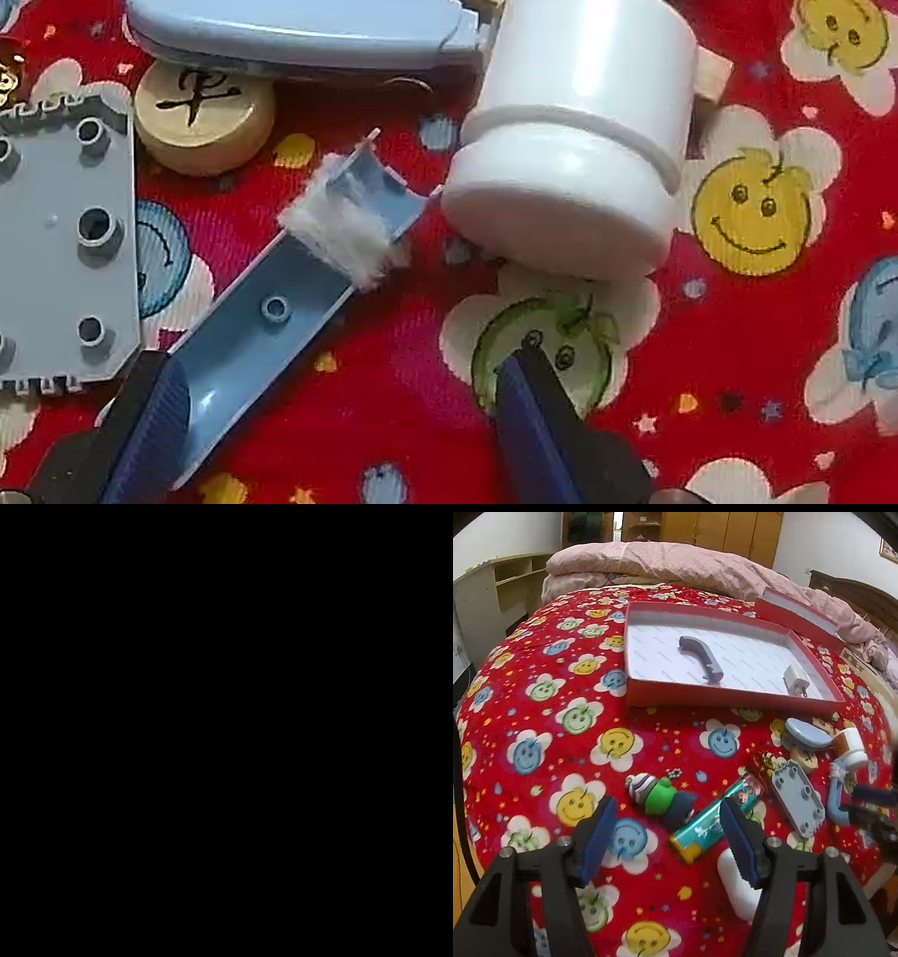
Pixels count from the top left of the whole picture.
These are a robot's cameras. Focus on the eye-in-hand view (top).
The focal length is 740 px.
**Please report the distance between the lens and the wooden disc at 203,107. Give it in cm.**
Estimated at 15.3 cm.

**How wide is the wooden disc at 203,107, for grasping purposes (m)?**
About 0.030 m across.

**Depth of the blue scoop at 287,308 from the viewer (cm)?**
It's roughly 13.5 cm from the lens.

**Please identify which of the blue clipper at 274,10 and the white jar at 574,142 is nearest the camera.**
The white jar.

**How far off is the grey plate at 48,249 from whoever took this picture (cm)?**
Estimated at 15.2 cm.

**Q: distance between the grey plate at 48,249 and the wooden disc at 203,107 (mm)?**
The distance is about 47 mm.

